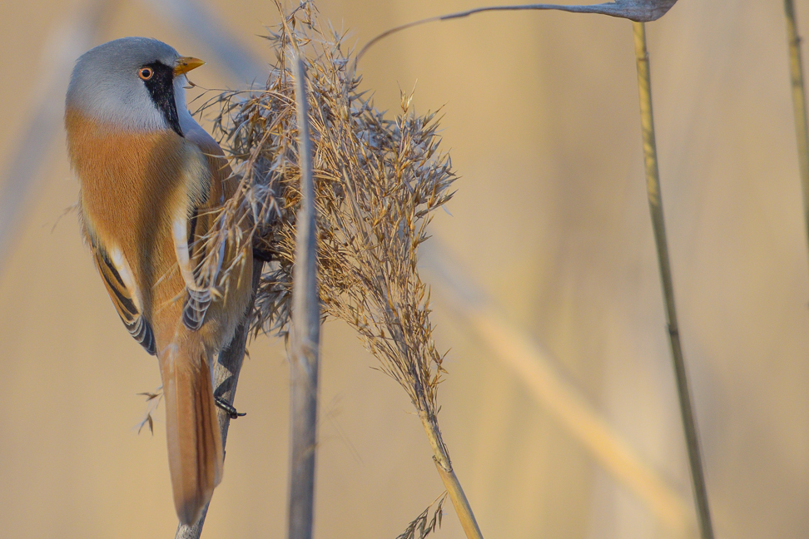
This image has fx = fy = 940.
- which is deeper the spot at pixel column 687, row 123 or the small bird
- The spot at pixel column 687, row 123
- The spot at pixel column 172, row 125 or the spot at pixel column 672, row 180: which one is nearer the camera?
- The spot at pixel column 172, row 125
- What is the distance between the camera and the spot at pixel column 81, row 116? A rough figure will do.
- 276 millimetres
